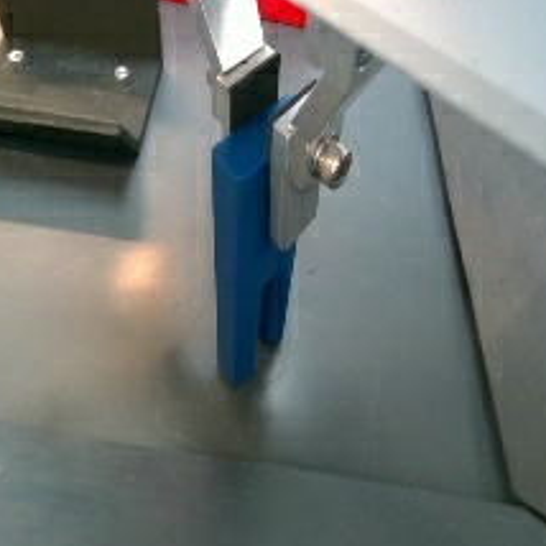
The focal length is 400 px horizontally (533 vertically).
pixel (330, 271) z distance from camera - 23.5cm
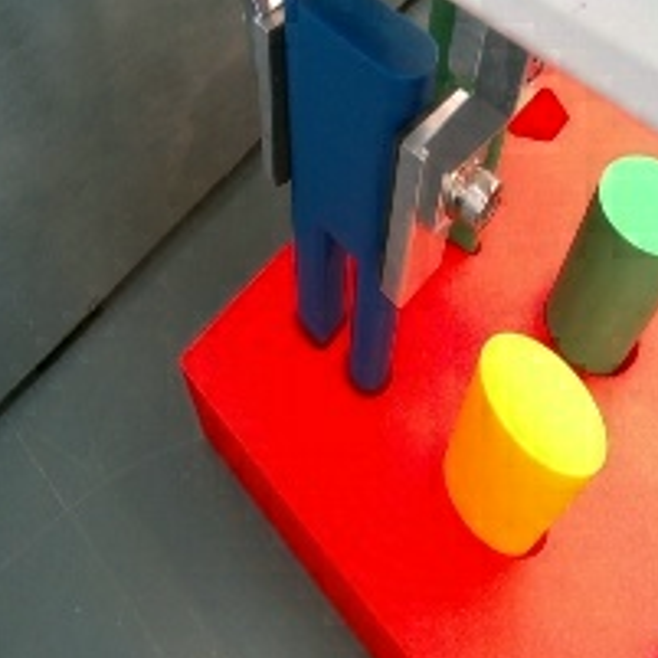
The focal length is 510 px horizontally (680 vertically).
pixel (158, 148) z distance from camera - 27.1cm
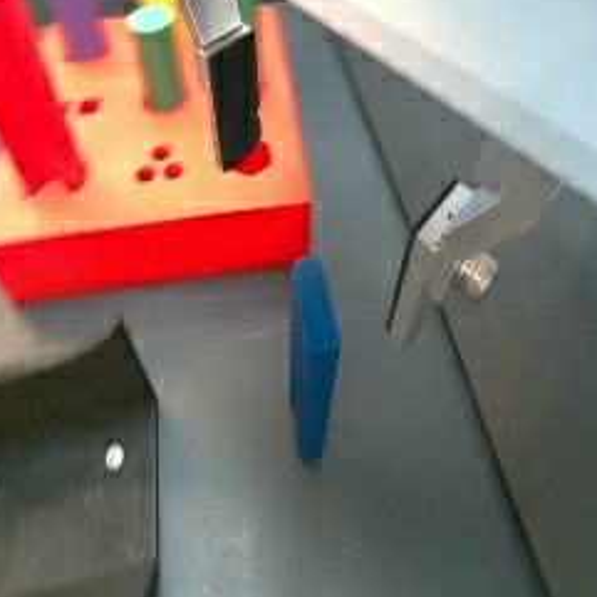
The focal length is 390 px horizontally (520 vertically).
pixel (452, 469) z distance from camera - 24.1cm
